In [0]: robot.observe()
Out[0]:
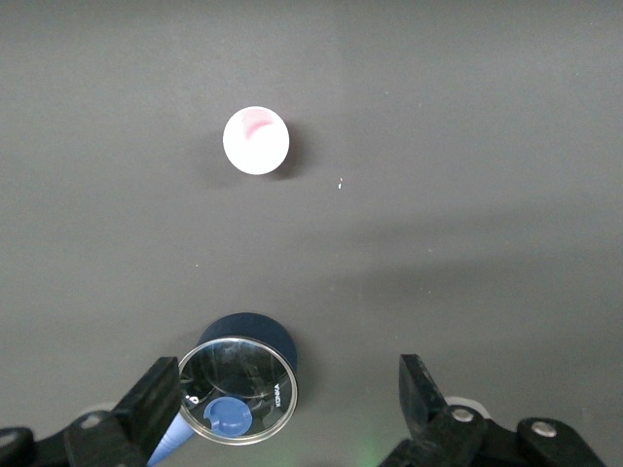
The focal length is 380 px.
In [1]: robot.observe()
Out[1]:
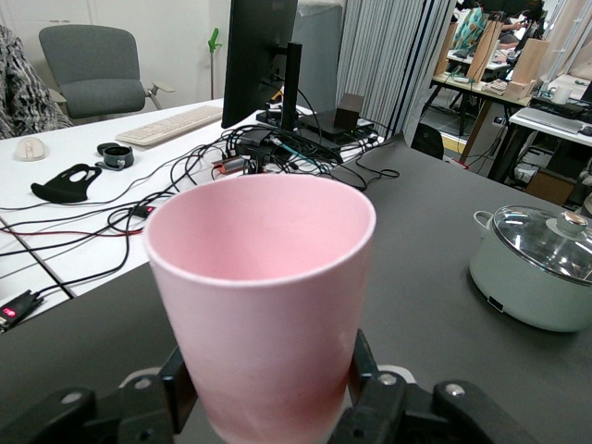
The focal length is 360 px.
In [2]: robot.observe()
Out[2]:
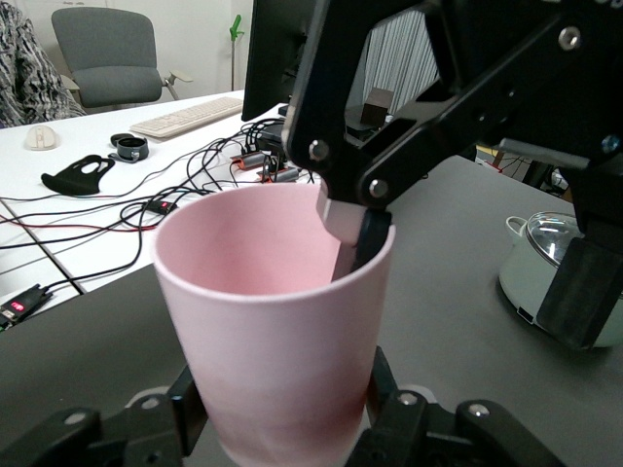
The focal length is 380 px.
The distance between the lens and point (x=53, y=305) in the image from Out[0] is 22.6 inches.
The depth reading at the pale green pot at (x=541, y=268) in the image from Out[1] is 23.5 inches.
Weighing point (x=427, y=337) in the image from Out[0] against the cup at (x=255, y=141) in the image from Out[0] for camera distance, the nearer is the cup at (x=255, y=141) in the image from Out[0].
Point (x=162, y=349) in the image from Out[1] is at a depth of 21.1 inches.
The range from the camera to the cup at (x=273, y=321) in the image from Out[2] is 3.2 inches.
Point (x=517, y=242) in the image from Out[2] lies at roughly 27.8 inches from the camera.
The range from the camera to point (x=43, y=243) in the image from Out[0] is 21.6 inches.
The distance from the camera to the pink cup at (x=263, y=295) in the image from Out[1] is 3.2 inches.
